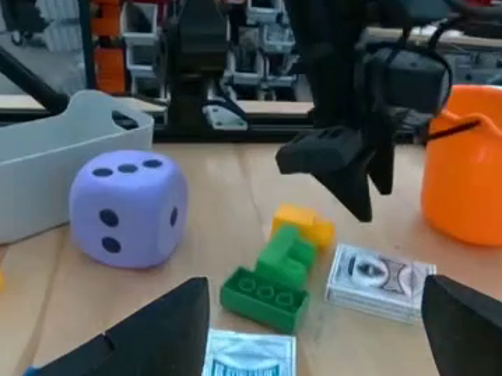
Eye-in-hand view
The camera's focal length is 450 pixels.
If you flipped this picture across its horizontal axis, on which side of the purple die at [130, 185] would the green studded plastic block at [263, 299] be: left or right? right
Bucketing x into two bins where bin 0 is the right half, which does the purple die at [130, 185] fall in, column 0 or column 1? column 1
